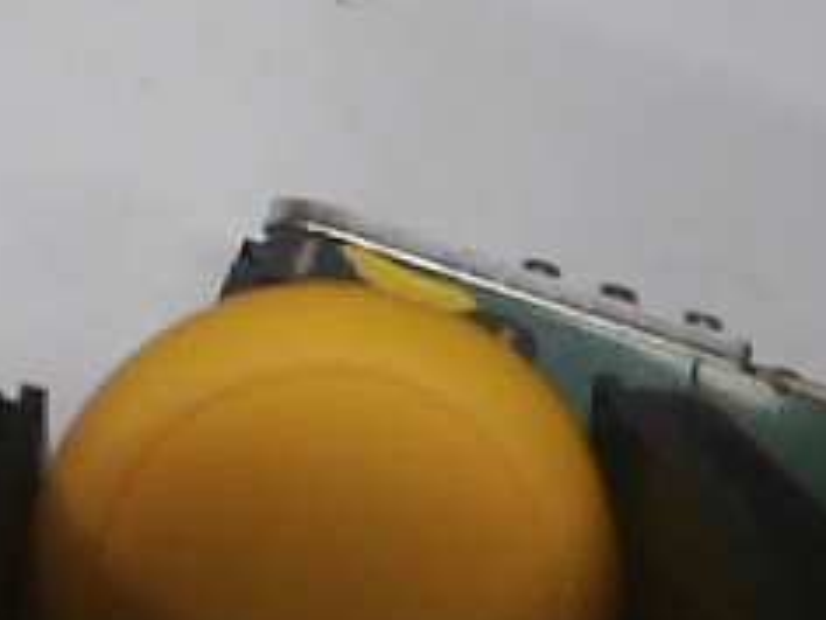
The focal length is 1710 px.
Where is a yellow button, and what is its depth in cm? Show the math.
Position in the image: (327, 593)
Endpoints: (33, 602), (614, 602)
Span in pixels = 614 − 33 = 581 px
Actual span ≈ 3.7 cm
Distance from the camera = focal length × actual span / span in pixels = 1710 × 3.7 / 581 = 10.9 cm
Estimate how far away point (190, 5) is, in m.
0.360
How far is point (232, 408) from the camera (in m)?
0.108
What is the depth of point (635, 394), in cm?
11.8
